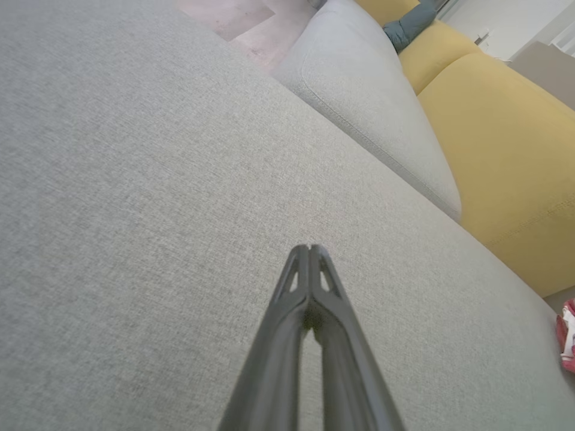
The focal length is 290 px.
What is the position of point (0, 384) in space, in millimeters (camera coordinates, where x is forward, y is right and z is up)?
(107, -108, -64)

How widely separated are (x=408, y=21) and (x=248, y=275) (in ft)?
8.389

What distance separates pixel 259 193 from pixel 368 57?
97.2 cm

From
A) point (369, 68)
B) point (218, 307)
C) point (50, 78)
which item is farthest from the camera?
point (369, 68)

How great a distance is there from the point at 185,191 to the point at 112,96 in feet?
0.291

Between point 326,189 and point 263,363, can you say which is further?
point 326,189

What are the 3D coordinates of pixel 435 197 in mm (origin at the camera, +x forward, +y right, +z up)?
(679, 353, 43)

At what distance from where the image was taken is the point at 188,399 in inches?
5.28

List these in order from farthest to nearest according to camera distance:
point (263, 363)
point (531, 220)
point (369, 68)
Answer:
point (369, 68), point (531, 220), point (263, 363)

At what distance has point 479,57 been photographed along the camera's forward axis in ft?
4.069

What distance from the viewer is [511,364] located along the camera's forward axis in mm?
288

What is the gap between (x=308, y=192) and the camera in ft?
0.869

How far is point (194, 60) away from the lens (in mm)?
305

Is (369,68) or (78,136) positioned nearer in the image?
(78,136)

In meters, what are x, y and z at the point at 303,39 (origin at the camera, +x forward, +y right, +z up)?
(0.917, 0.052, 0.546)

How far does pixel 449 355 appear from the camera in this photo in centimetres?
24.3

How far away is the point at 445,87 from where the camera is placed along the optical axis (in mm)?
1292

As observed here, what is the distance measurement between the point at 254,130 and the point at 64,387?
22.8 centimetres

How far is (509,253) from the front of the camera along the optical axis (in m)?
0.669

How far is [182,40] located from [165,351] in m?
0.316

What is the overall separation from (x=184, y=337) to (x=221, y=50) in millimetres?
342

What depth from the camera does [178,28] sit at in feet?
1.110

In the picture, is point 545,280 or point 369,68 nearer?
point 545,280
